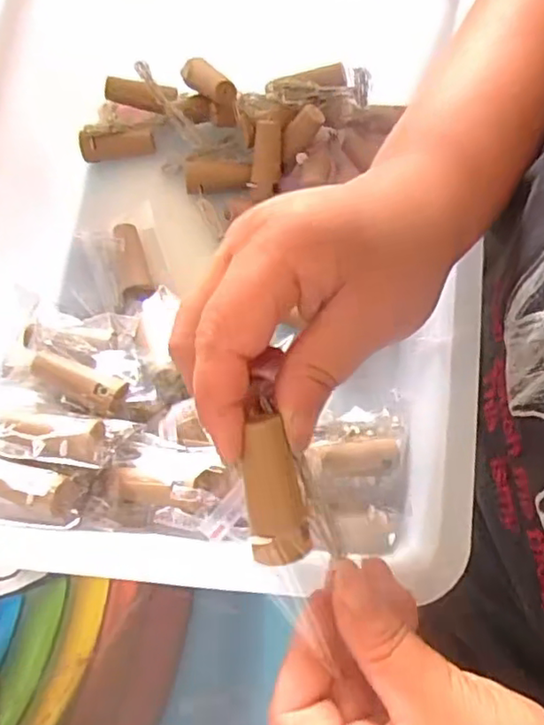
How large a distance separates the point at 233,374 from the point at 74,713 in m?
0.28

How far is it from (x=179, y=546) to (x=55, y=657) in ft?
0.48

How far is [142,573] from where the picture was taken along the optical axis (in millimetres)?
272

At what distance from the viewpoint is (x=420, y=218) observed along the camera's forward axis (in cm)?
21.1

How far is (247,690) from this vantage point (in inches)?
13.60

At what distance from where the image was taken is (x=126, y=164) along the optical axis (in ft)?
1.51

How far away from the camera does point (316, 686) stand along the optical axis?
201mm

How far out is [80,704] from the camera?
0.35m

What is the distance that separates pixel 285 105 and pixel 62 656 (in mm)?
374

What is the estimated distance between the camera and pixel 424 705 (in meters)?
0.19

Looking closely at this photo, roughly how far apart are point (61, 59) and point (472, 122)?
345 millimetres

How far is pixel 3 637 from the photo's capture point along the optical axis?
0.36 metres

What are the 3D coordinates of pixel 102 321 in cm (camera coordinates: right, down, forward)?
(-10.0, -2.3, 37.5)

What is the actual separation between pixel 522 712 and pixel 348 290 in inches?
5.78

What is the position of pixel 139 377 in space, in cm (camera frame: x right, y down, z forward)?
(-7.4, 0.9, 35.1)

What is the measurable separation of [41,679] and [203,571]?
0.17 m

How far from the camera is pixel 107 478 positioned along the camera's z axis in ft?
1.05

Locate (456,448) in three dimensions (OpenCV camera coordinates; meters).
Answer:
(0.086, 0.041, 0.278)
